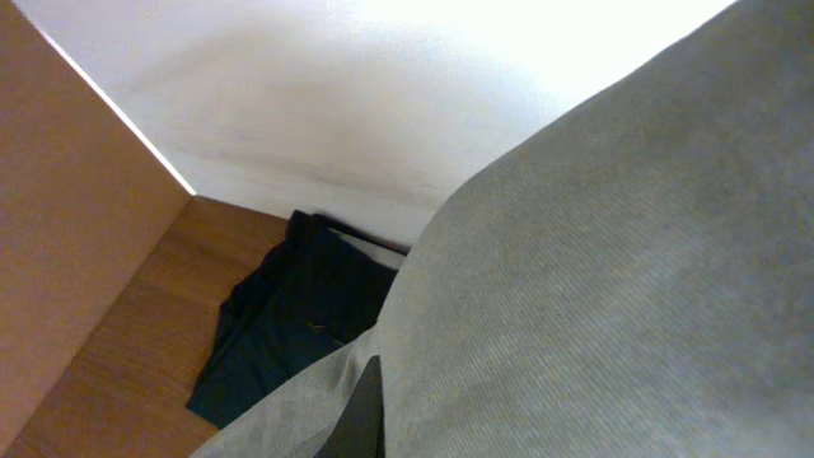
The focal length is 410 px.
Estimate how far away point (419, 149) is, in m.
0.368
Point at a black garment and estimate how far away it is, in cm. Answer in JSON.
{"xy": [303, 305], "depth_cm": 48.9}
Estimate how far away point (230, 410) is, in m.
0.449
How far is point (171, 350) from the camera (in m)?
0.512
